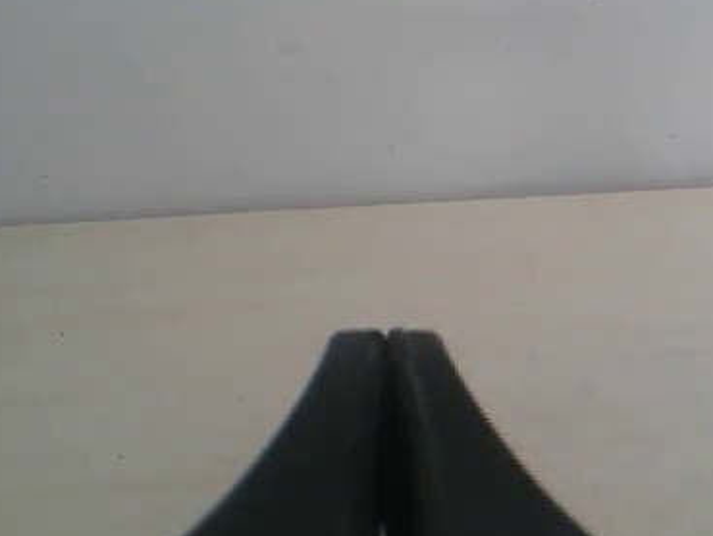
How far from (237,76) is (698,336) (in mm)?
352

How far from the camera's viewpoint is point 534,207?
74.4 centimetres

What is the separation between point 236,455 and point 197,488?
26 mm

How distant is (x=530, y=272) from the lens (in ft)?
2.13

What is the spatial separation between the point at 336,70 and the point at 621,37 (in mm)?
226

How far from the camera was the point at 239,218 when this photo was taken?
0.70 meters

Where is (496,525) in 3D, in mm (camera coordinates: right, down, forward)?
(11, 20, 78)

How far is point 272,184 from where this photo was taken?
718mm

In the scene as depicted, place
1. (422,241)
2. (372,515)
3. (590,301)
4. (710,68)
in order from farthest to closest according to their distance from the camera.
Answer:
(710,68)
(422,241)
(590,301)
(372,515)

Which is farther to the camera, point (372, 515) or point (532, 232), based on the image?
point (532, 232)

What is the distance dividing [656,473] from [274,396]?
19.4 centimetres

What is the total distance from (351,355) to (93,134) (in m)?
0.60

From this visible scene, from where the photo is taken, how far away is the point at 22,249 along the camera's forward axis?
64.4cm

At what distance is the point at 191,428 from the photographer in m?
0.49

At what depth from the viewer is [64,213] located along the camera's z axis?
2.274 feet

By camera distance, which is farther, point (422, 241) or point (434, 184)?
point (434, 184)

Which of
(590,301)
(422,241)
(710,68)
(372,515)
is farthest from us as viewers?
(710,68)

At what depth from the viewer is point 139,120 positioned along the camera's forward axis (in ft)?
2.19

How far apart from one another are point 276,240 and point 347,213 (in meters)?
0.07

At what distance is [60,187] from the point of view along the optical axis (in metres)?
0.68

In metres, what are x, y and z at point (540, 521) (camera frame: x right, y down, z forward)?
(0.015, 0.020, 0.079)

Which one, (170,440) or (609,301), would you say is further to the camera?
(609,301)

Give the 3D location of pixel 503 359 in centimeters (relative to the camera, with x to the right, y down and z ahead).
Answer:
(8.5, 5.2, 55.2)
